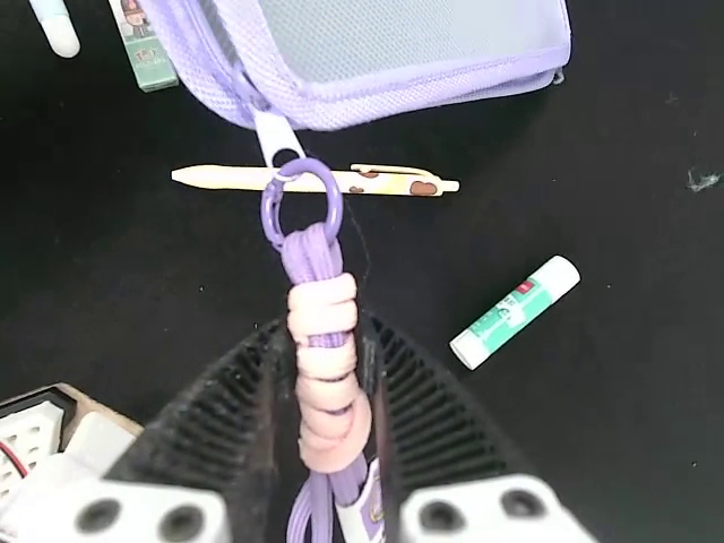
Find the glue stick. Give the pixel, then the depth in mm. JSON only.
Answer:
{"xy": [516, 310], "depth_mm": 300}

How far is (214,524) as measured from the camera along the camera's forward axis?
7.4cm

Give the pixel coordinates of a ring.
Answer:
[300,204]

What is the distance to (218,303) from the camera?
260 millimetres

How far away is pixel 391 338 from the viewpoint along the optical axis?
12.3 cm

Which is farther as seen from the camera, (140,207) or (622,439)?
(622,439)

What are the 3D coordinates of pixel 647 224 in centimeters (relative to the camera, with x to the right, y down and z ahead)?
(18.7, -2.7, 33.0)

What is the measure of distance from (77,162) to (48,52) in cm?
4.8

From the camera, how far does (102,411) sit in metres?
0.25

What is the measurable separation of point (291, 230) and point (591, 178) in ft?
0.61

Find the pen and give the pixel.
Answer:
[312, 181]

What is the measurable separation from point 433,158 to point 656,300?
185 millimetres

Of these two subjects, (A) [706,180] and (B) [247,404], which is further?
(A) [706,180]

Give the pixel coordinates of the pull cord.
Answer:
(311,256)

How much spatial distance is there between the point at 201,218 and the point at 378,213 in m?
0.09

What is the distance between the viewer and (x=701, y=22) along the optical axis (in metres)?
0.32

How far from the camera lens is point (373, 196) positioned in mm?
276

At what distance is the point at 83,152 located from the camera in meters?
0.23

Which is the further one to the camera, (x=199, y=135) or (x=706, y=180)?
(x=706, y=180)

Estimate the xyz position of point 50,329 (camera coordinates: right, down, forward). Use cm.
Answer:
(-14.3, 3.0, 24.1)

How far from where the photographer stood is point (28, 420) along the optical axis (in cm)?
23.4
